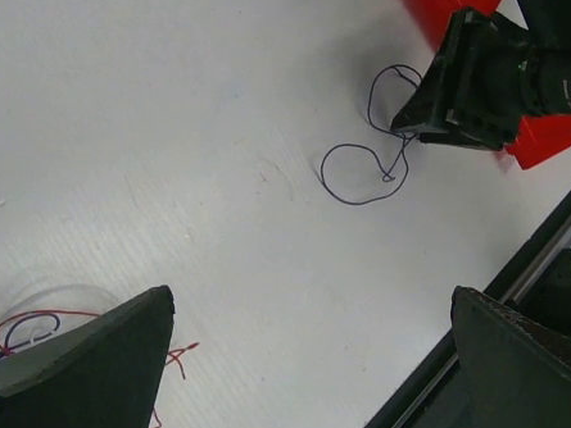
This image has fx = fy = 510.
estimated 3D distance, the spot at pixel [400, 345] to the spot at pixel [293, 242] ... 152 millimeters
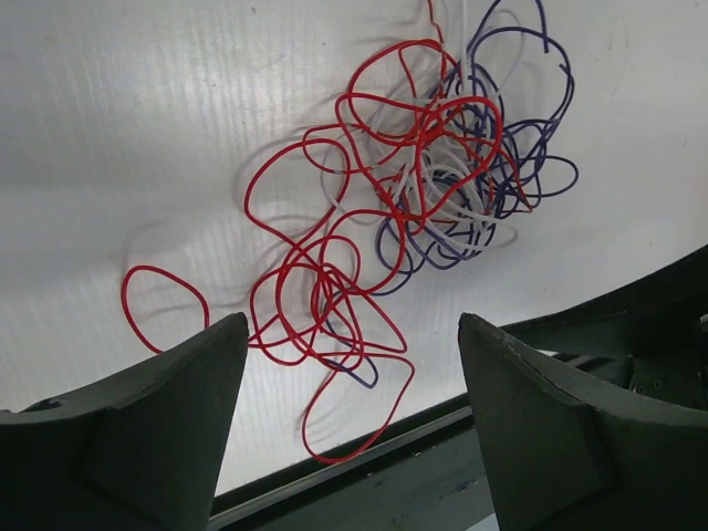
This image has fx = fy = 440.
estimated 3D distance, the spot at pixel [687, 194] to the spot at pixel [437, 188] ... 287 millimeters
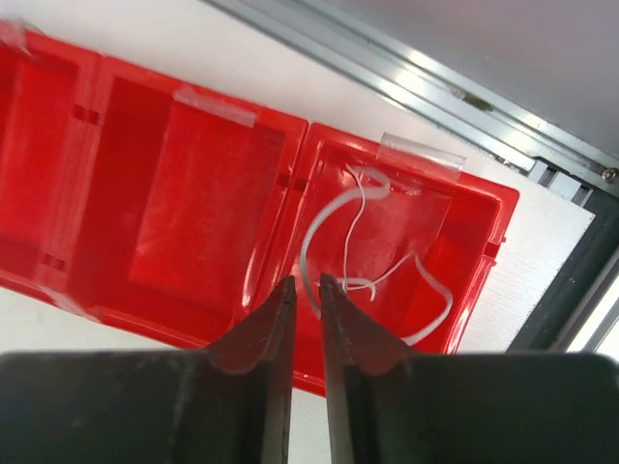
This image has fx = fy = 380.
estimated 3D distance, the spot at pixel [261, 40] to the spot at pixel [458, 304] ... 227 millimeters
